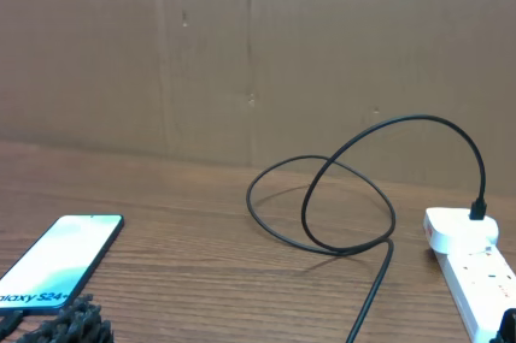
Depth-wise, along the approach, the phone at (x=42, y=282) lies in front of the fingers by 0.215 meters.
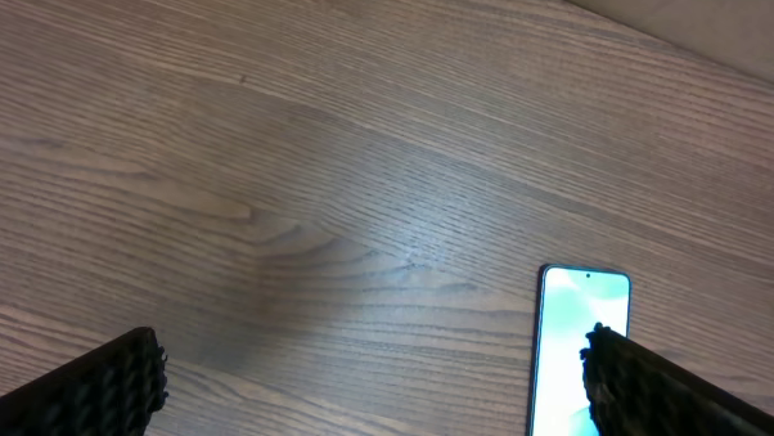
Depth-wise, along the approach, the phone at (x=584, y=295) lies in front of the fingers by 0.197 meters.
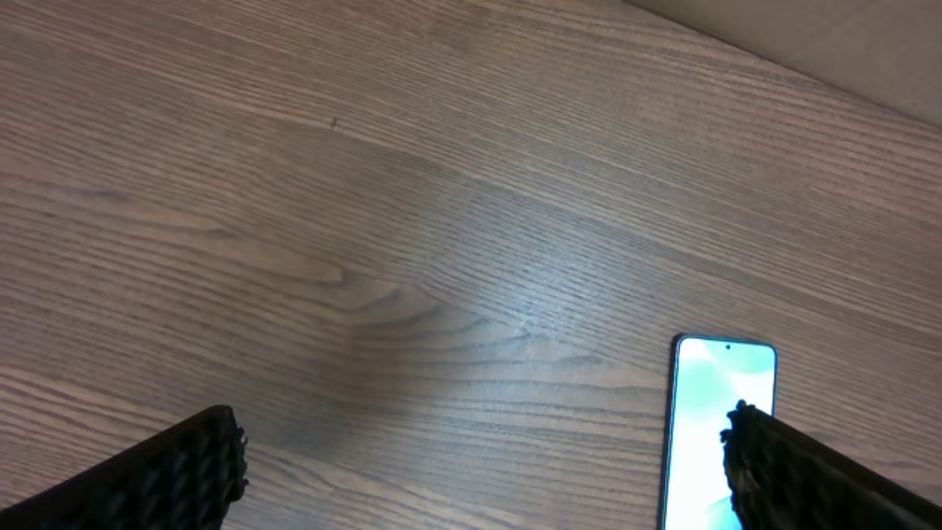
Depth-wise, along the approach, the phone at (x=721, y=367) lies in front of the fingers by 0.198 meters.
